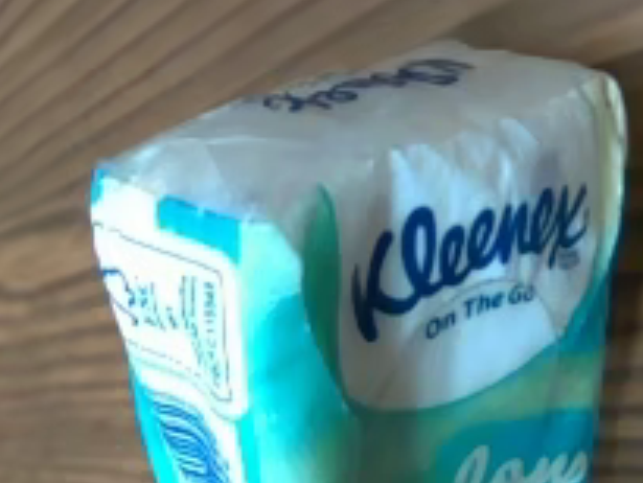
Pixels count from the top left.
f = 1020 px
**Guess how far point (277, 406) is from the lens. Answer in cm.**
I'd estimate 8 cm.

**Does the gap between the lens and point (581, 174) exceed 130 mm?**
Nope

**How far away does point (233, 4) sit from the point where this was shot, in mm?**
Roughly 150 mm from the viewpoint.

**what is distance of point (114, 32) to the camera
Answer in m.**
Looks like 0.17 m.

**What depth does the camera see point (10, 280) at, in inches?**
8 in, roughly.

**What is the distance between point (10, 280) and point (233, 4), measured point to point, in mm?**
Roughly 95 mm in a straight line.

